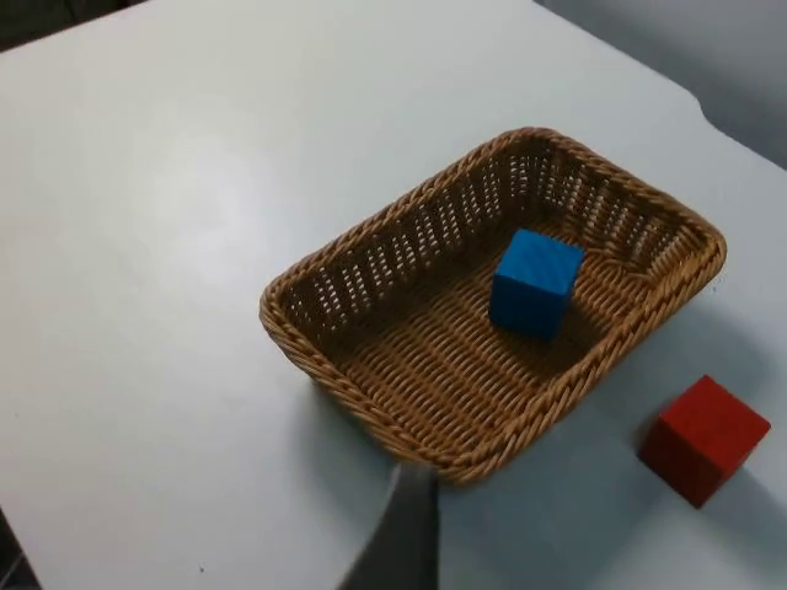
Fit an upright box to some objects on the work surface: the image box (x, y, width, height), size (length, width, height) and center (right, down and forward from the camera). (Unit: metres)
- red cube: [639, 375, 131, 133], [0.051, 0.049, 0.051], [0.191, 0.095, 0.469] m

